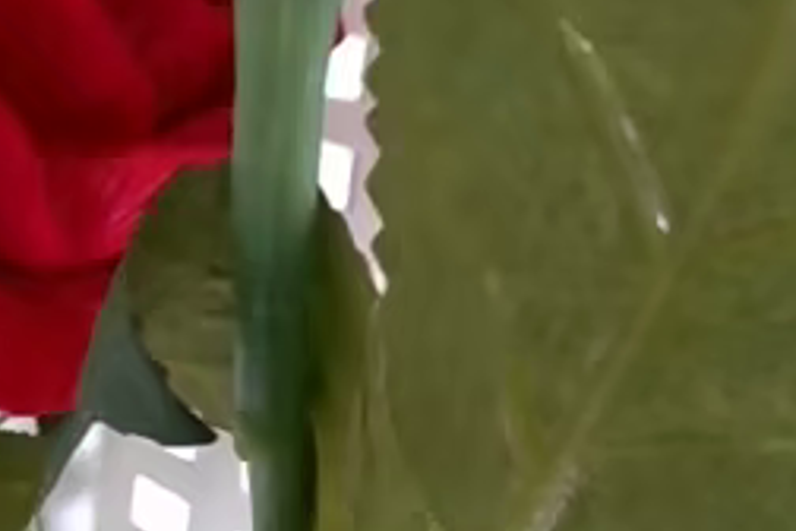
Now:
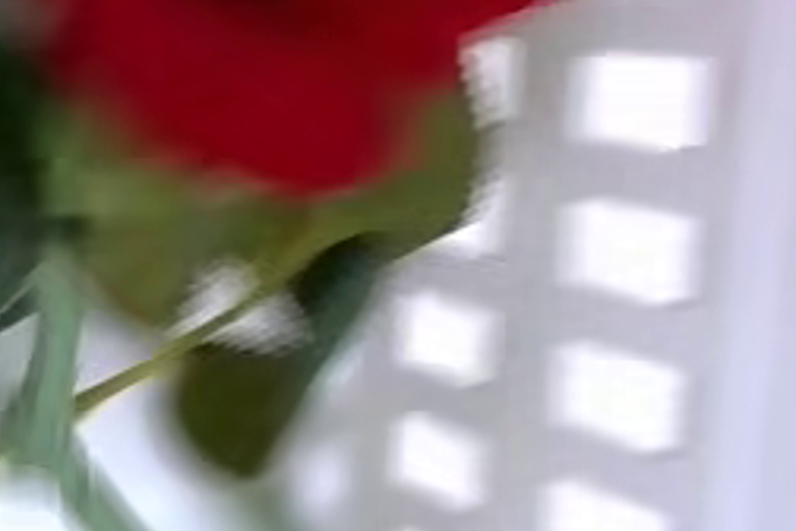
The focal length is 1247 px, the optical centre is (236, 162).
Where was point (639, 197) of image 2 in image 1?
hidden
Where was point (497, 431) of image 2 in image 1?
[197, 495]
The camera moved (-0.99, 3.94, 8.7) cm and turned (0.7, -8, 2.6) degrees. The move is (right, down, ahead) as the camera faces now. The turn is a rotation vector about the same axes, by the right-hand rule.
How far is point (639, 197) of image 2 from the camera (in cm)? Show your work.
Same point in image 1: hidden, so can't triangulate
Estimated depth ≈ 20.1 cm
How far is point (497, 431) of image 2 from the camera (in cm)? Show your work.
Same point in image 1: (197, 495)
Lens distortion: small
Without the rotation = (197, 495) rotated by (-0.7, 8, -2.6) degrees = (387, 511)
Parallax in x = 387 - 497 = -110 px
Pixels from centre = 387 - 236 = 151 px
Depth = (focal length · move right - pixels from centre · move ahead) / parallax = (1247 · (-0.99) - 151 · 8.7) / (-110) = (-1234.53 - 1313.7) / (-110) = -2548.23 / (-110) = 23.2 cm
